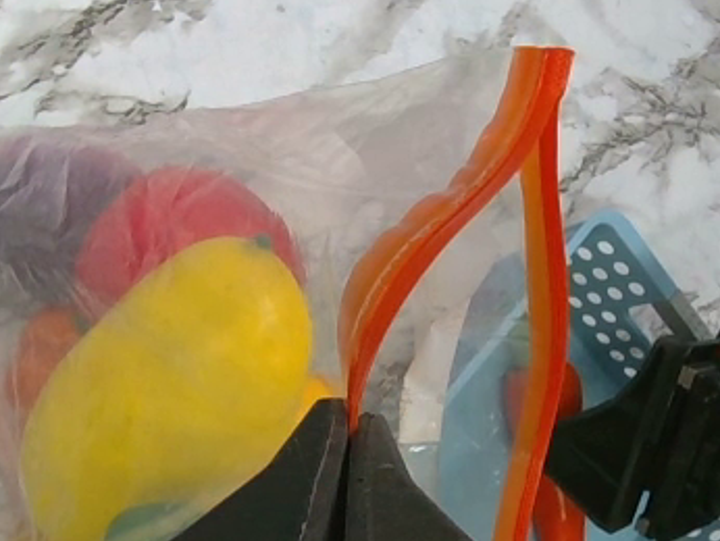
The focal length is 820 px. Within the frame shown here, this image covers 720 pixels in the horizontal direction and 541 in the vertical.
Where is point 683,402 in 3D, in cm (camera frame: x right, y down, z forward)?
(14.4, 5.9, 35.5)

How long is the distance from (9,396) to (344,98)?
22.3 cm

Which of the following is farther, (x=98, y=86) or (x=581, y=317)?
(x=581, y=317)

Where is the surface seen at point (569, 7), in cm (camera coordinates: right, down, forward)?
(13.6, -17.0, 53.6)

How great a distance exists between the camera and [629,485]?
37.5 cm

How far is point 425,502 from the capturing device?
9.8 cm

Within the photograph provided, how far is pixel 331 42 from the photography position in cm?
45.3

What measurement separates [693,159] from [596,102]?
9.3 centimetres

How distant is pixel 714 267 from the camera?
22.25 inches

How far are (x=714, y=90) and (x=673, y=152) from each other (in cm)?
6.9

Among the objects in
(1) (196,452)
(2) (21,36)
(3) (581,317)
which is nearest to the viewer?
(1) (196,452)

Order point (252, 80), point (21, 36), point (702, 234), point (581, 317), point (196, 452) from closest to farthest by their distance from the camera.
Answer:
point (196, 452) < point (21, 36) < point (252, 80) < point (581, 317) < point (702, 234)

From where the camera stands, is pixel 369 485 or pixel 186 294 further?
pixel 186 294

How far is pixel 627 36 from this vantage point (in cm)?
55.6

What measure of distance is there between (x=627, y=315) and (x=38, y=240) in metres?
0.306

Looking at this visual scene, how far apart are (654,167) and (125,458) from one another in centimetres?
44.2

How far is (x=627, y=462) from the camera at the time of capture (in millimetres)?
377

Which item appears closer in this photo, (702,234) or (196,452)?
(196,452)

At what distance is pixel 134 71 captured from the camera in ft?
1.320

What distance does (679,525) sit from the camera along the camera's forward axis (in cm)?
36.4

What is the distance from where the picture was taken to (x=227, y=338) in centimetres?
22.3

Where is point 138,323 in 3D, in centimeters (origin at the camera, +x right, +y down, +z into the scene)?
(-6.1, 1.5, 22.6)

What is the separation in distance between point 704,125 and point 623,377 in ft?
0.681
